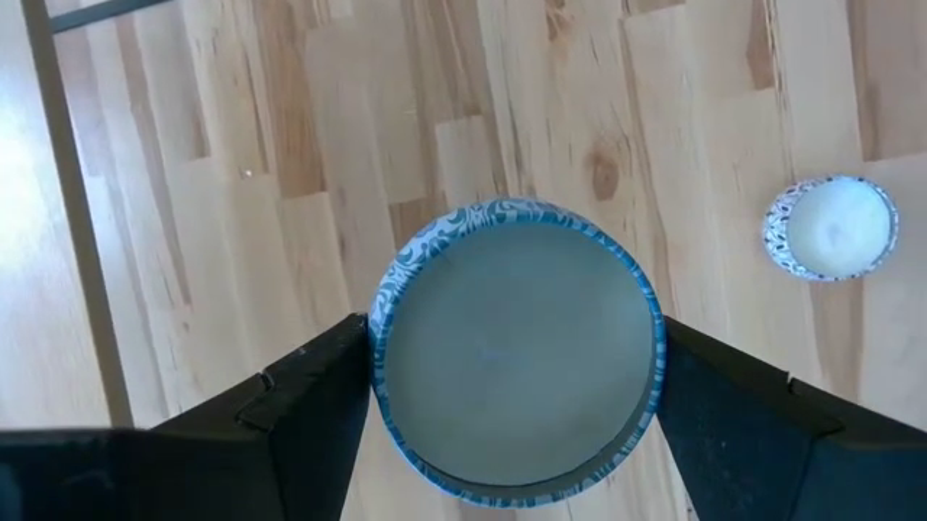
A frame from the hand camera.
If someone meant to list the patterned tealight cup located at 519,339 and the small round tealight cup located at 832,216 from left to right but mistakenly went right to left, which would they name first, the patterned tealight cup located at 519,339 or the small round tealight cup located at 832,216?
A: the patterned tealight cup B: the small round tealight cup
B
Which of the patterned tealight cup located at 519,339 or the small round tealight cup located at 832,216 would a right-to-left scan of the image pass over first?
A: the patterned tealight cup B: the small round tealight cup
B
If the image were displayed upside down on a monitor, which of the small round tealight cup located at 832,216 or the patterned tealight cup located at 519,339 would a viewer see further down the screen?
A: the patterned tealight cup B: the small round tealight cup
B
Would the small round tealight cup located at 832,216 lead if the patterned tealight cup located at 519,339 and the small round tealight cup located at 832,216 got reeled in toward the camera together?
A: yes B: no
B
